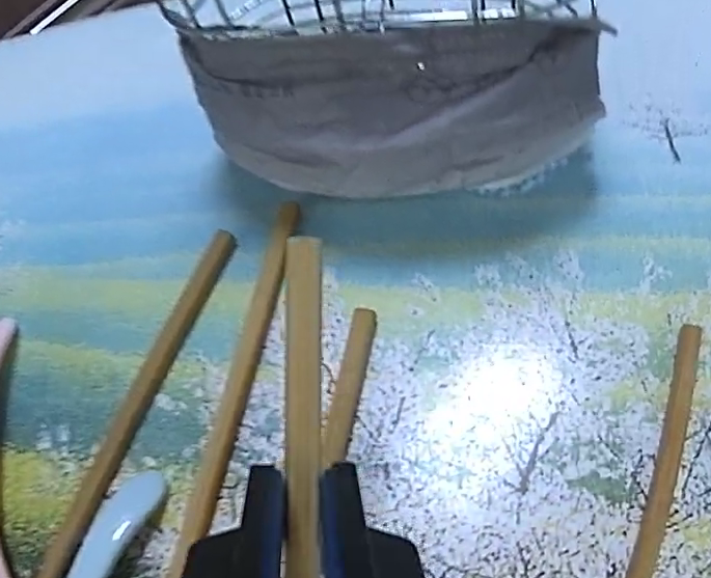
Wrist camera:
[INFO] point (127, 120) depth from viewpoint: 29.2 cm.
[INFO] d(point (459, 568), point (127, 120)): 24.9 cm.
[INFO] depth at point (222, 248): 23.7 cm.
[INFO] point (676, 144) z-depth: 23.0 cm.
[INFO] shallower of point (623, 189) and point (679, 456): Point (679, 456).
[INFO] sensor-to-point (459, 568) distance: 17.0 cm.
